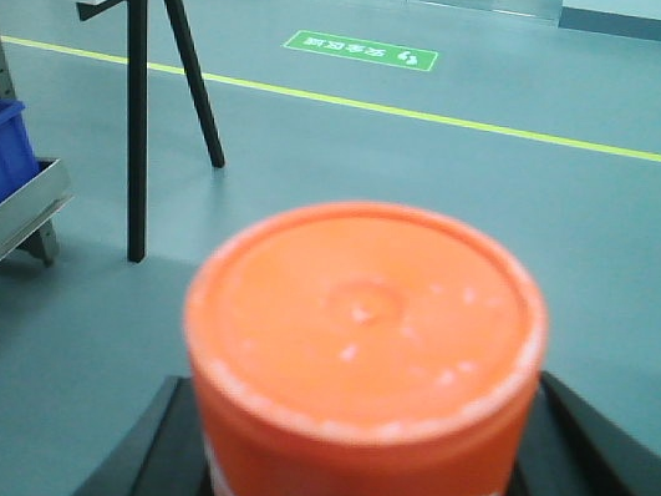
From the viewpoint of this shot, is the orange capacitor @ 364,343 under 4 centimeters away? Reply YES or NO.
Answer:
NO
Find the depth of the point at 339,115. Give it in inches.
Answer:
95.5 inches
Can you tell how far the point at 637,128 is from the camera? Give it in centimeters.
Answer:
237.6 centimeters
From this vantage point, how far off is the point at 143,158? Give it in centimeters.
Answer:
160.9 centimeters
